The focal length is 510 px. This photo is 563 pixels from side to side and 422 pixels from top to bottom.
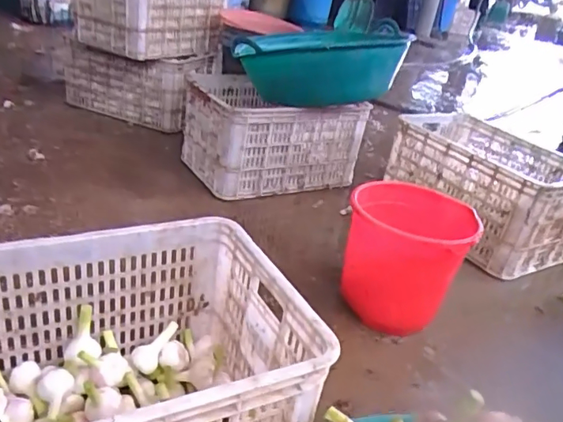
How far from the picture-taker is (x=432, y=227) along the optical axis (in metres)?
1.139

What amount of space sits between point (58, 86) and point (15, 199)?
1335mm

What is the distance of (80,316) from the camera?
80.9 centimetres

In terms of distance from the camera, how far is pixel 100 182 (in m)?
1.685

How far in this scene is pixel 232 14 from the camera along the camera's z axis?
7.160 feet

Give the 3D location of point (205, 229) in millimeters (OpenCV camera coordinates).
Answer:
(-127, 31, 850)

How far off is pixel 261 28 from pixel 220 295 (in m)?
1.569

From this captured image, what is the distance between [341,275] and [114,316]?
53.8cm

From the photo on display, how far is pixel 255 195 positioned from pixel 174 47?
834 mm

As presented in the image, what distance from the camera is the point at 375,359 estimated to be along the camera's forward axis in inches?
40.26

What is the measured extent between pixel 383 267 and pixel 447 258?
135mm

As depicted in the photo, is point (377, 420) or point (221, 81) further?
point (221, 81)

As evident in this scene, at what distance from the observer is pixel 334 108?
160.9cm

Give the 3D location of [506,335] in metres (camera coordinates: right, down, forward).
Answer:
(0.579, 0.320, 1.311)

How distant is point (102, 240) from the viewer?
2.540ft

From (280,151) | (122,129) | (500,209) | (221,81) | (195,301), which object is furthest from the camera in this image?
(122,129)

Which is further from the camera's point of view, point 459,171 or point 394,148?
point 394,148

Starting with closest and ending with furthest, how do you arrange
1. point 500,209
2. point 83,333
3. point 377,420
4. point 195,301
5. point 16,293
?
point 377,420, point 16,293, point 83,333, point 195,301, point 500,209

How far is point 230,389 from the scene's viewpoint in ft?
1.772

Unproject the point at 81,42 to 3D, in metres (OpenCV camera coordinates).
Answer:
(-0.811, -0.686, 2.070)

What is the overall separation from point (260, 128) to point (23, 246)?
2.915ft

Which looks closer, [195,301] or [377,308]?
[195,301]

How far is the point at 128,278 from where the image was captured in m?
0.828
